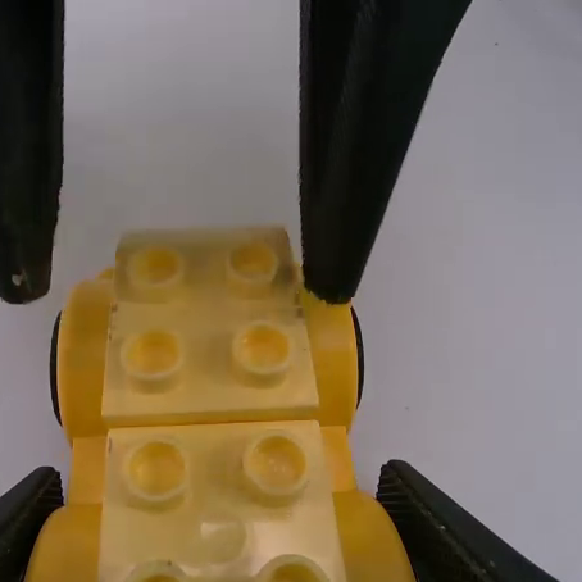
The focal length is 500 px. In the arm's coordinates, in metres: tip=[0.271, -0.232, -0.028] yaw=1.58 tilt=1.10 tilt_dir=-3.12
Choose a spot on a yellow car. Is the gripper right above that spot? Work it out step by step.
Yellow car: at (210, 385)
Going straight down, the gripper lands at: (221, 494)
Error right in the image: about -0.001 m
Error up in the image: about 0.009 m
Image right, in the arm's axes = (cos(yaw), sin(yaw)) = (cos(1.58), sin(1.58)) = (-0.009, 1.000)
Image up, in the arm's axes = (-sin(yaw), cos(yaw)) = (-1.000, -0.009)
Move = error right * image right + error up * image up = -0.001 * (-0.009, 1.000) + 0.009 * (-1.000, -0.009) = (-0.009, -0.001) m
New position = tip + move = (0.271, -0.232) + (-0.009, -0.001) = (0.262, -0.233) m
Length of the move = sqrt((-0.009)^2 + (-0.001)^2) = 0.009 m
Lined up (within 0.02 m)? 0.009 < 0.02, so yes
